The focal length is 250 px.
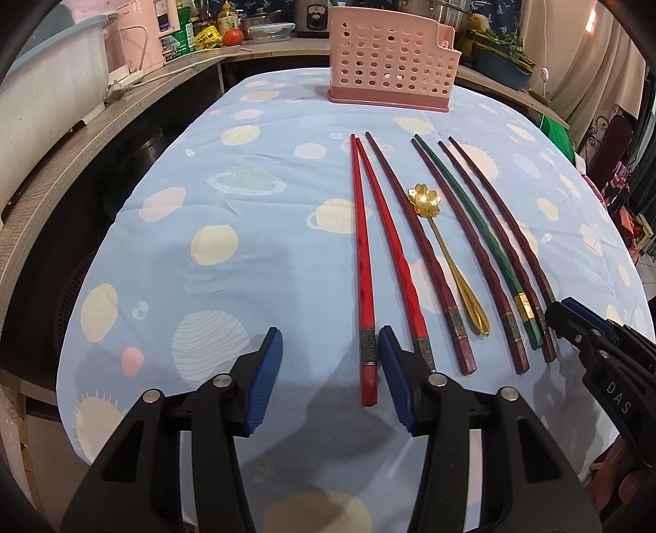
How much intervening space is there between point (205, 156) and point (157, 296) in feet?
0.52

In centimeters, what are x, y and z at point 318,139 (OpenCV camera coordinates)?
(-1.1, -12.6, 23.0)

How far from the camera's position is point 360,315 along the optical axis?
0.13m

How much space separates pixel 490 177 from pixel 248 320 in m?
0.26

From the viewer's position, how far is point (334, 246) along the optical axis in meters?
0.16

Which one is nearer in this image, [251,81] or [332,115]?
[332,115]

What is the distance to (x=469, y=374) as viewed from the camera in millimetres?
113

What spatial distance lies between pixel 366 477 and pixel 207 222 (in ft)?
0.62

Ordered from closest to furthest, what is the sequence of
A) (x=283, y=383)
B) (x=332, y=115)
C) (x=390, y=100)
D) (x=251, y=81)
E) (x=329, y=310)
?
(x=283, y=383) < (x=329, y=310) < (x=332, y=115) < (x=390, y=100) < (x=251, y=81)

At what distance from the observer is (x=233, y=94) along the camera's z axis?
0.33m

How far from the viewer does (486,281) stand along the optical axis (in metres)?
0.14

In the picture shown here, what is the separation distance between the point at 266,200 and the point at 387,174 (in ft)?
0.33

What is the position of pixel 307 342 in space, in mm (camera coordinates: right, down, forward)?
(-11, 39, 124)

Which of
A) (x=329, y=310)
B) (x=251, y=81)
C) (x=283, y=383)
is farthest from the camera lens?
(x=251, y=81)

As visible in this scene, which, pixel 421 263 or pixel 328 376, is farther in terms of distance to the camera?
pixel 421 263

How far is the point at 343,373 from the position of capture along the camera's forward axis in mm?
116

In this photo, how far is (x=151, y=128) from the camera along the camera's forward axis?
381 millimetres

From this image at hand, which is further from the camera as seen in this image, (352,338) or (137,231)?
(137,231)

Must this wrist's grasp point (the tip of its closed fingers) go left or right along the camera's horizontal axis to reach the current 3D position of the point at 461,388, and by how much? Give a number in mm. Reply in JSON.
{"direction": "right", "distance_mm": 44}

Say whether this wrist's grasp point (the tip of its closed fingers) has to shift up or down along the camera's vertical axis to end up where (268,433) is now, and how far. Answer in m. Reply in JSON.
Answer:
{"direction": "down", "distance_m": 0.045}

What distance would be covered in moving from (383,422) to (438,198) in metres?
0.16

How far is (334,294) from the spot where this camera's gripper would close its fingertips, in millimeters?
21

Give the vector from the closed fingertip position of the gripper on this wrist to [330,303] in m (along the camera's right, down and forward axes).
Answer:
(0.001, -0.014, 0.006)

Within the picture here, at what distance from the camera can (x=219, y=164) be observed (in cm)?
20.9

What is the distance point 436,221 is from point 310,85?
0.33 m

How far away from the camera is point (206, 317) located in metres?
0.13

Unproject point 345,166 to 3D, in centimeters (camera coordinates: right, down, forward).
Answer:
(1.4, -8.6, 20.5)
